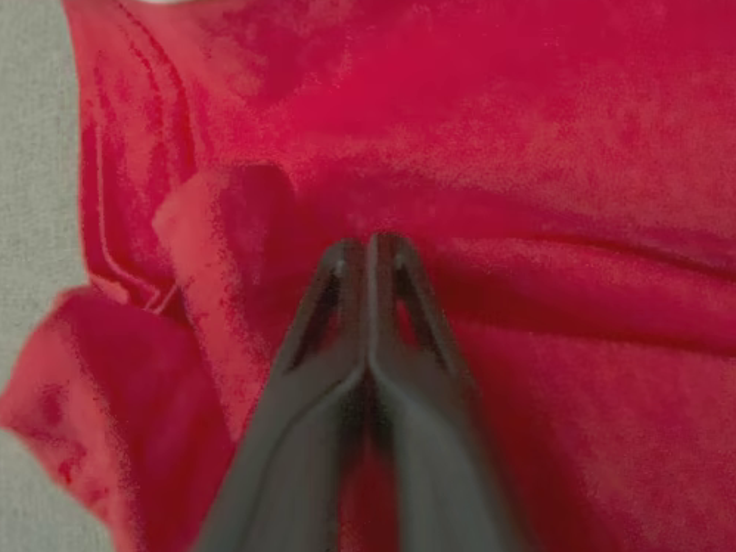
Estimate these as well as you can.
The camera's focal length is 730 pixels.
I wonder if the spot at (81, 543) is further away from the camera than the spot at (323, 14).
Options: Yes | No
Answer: Yes
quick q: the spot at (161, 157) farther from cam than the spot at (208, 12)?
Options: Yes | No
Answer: Yes
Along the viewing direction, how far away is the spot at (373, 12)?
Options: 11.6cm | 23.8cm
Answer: 11.6cm
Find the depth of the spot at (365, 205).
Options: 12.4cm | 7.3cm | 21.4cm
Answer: 12.4cm
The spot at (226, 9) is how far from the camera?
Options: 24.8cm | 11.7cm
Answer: 11.7cm
